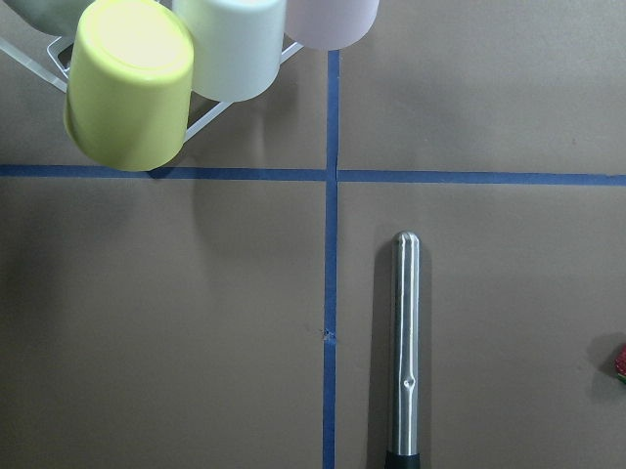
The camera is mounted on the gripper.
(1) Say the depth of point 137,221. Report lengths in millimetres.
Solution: 377 mm.
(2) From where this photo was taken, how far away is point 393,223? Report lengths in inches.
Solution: 14.9 in.
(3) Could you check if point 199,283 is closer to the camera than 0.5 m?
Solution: Yep.
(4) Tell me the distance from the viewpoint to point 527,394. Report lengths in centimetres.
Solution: 37.3 cm.
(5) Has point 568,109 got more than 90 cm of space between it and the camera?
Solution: Nope.
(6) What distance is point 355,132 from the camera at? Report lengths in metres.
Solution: 0.384 m.
